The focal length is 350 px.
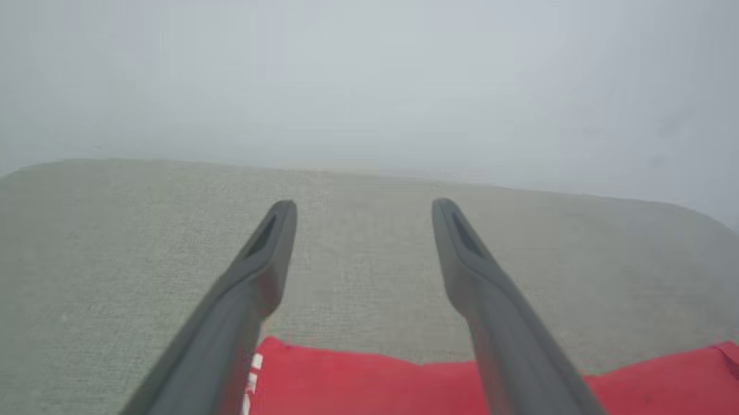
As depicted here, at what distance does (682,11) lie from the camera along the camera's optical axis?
1.867ft

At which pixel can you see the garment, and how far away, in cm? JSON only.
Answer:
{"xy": [364, 394], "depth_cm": 23.2}

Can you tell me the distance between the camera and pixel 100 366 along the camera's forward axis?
22.7 cm

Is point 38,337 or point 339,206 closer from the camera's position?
point 38,337

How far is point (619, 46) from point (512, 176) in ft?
1.008

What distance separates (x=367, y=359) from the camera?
0.822ft

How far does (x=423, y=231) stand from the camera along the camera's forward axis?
39.4 centimetres

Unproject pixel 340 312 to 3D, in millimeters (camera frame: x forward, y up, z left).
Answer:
(288, -85, 23)

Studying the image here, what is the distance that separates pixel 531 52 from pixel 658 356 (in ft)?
1.648

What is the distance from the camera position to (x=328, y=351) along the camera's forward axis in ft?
0.827

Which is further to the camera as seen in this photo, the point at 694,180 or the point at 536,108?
the point at 694,180

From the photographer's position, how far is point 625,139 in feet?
2.330

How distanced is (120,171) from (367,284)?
344 millimetres

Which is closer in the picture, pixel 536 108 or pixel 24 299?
pixel 24 299

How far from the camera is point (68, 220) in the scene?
1.103 ft

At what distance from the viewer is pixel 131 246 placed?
31.6 cm

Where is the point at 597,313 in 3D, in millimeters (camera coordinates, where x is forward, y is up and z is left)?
(326, -100, -216)

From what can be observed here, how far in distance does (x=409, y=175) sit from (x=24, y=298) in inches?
22.65
